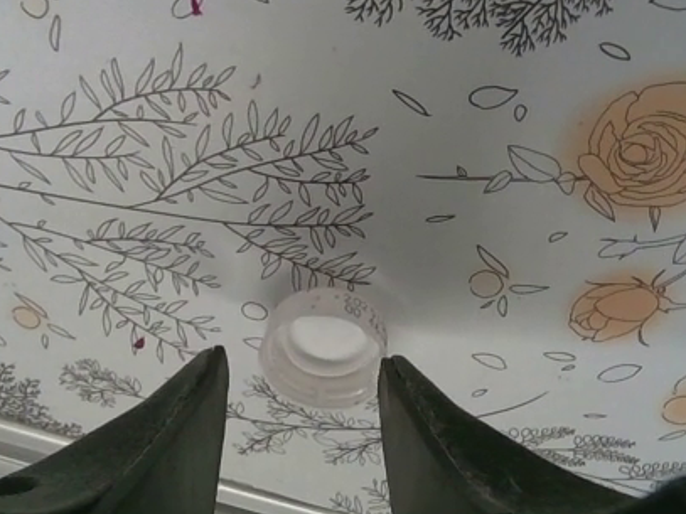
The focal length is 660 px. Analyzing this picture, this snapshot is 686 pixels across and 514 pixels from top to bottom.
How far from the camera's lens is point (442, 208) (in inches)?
5.62

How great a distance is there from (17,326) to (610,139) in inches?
5.95

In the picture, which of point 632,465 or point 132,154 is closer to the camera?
point 132,154

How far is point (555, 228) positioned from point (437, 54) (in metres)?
0.04

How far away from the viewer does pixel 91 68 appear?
132 millimetres

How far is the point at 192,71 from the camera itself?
13.0 centimetres

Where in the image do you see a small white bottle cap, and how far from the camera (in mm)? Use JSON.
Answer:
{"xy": [322, 349], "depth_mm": 166}

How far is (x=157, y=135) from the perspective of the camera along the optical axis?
0.455ft

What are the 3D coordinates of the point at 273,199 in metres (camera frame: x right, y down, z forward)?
(-0.015, -0.012, 0.145)

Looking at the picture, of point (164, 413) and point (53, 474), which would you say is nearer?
point (53, 474)

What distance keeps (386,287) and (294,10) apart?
2.54 inches

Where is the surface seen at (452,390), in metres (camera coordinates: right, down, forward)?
(0.028, 0.034, 0.172)

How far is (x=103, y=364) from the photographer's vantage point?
17.8 cm

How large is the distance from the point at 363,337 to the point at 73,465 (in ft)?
0.30

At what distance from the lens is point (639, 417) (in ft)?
0.56

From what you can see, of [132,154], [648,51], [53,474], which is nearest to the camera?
[53,474]

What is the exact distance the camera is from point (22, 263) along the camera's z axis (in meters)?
0.16

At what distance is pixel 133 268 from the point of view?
0.16 meters
